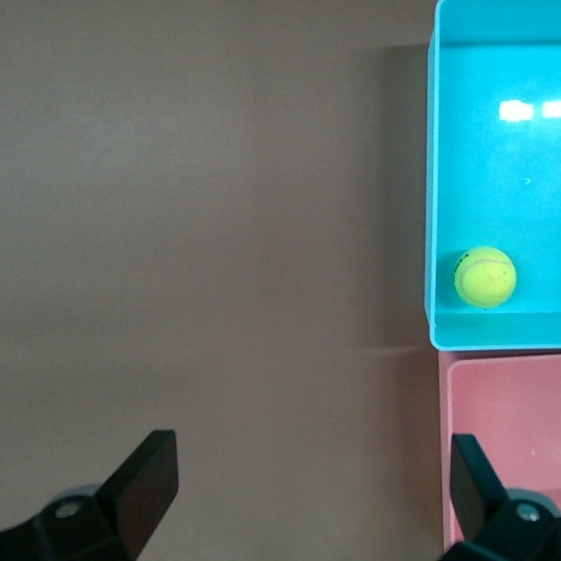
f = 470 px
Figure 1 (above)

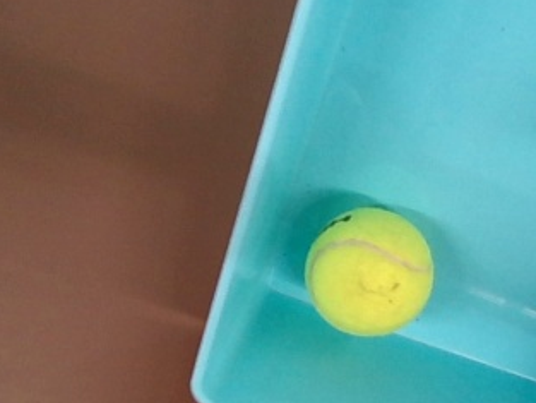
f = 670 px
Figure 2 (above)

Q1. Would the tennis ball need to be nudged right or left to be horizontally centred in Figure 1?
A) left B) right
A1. A

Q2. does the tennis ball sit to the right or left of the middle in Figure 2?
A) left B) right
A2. B

